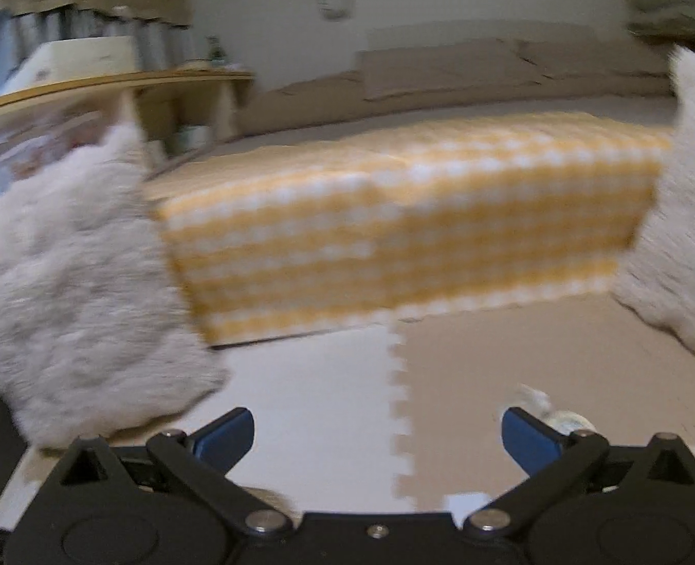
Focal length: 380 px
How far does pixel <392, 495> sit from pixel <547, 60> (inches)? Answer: 67.9 in
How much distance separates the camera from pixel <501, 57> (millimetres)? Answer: 1355 mm
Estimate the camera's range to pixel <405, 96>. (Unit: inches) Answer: 52.4 in
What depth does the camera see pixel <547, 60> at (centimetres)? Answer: 128.6 cm
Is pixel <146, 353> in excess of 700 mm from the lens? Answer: No
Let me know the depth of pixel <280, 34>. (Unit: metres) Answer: 1.568 m
